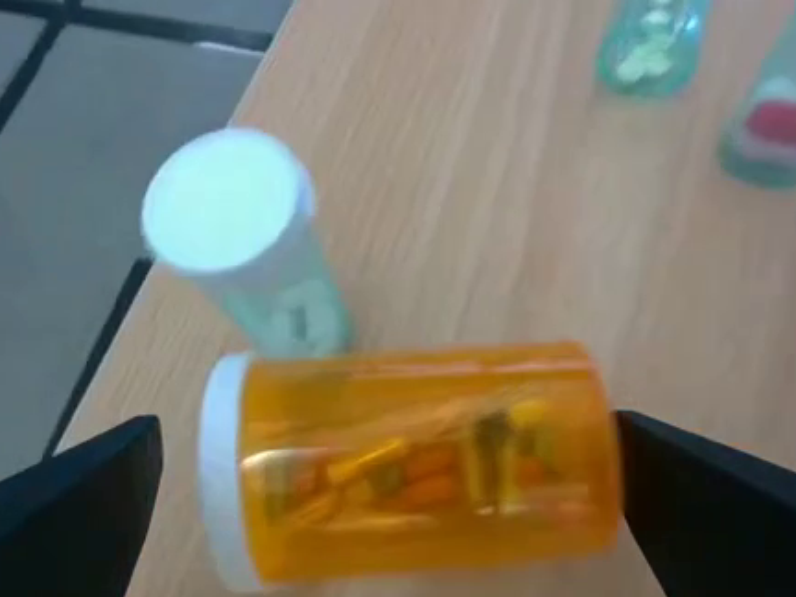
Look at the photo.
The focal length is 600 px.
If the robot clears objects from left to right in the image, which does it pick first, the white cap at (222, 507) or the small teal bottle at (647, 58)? The white cap.
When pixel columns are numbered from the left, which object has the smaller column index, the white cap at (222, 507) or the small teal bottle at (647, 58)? The white cap.
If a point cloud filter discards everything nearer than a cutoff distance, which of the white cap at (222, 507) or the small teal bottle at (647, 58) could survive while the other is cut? The small teal bottle.
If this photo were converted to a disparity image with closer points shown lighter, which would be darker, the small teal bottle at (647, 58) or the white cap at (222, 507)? The small teal bottle.
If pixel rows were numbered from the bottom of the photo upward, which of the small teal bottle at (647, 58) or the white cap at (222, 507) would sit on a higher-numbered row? The small teal bottle.
